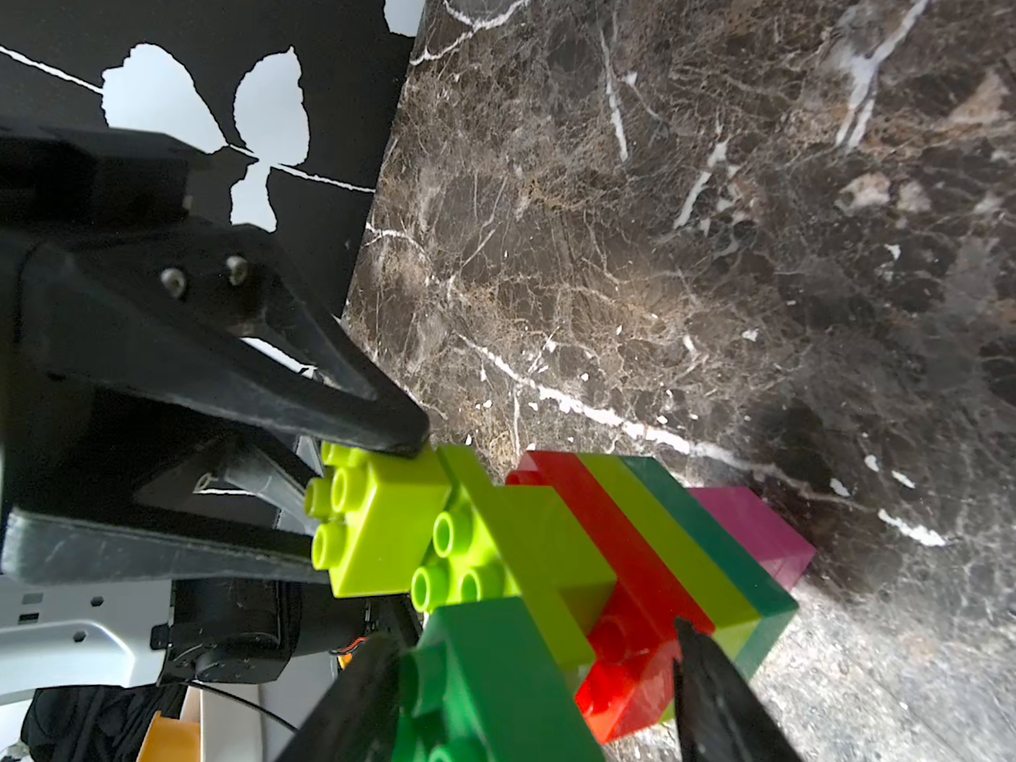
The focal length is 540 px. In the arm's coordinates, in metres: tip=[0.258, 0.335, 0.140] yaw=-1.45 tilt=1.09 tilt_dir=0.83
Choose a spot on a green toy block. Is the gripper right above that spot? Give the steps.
Green toy block: pixel (494, 742)
Going straight down, the gripper lands at: (535, 655)
Offset right in the image ≈ 0.007 m, ignoring height (the point only appears left of the landing spot because of the viewpoint)
Offset up in the image ≈ -0.008 m
Image right, in the arm's axes = (cos(yaw), sin(yaw)) = (cos(-1.45), sin(-1.45)) = (0.121, -0.993)
Image up, in the arm's axes = (-sin(yaw), cos(yaw)) = (0.993, 0.121)
Move = offset right × image right + offset up × image up = 0.007 × (0.121, -0.993) + (-0.008) × (0.993, 0.121) = (-0.007, -0.008) m
Target = tip + move = (0.258, 0.335) + (-0.007, -0.008) = (0.251, 0.327) m
Distance to move = √((-0.007)² + (-0.008)²) = 0.011 m
Lined up (within 0.02 m)? 0.011 < 0.02, so yes
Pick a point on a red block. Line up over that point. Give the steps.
Red block: pixel (628, 688)
Going straight down, the gripper lands at: (535, 655)
Offset right in the image ≈ -0.010 m, ignoring height (the point only appears right of the landing spot because of the viewpoint)
Offset up in the image ≈ -0.012 m
Image right, in the arm's axes = (cos(yaw), sin(yaw)) = (cos(-1.45), sin(-1.45)) = (0.121, -0.993)
Image up, in the arm's axes = (-sin(yaw), cos(yaw)) = (0.993, 0.121)
Move = offset right × image right + offset up × image up = -0.010 × (0.121, -0.993) + (-0.012) × (0.993, 0.121) = (-0.013, 0.008) m
Target = tip + move = (0.258, 0.335) + (-0.013, 0.008) = (0.245, 0.343) m
Distance to move = √((-0.013)² + 0.008²) = 0.015 m
Lined up to begin with (within 0.02 m)? 0.015 < 0.02, so yes
